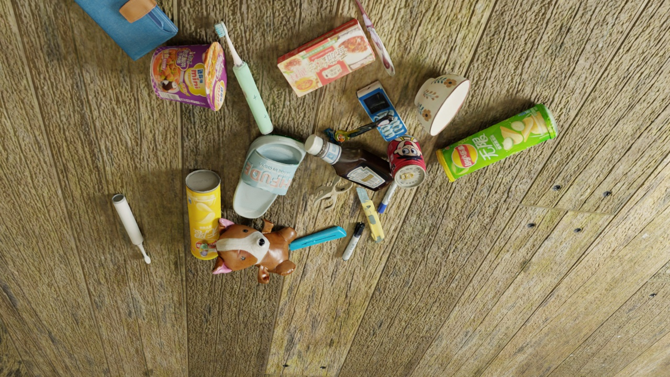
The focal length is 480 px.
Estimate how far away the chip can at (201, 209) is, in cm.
103.6
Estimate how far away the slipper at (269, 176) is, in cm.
97.2
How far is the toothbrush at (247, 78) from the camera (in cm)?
84.0
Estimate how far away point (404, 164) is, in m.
0.906
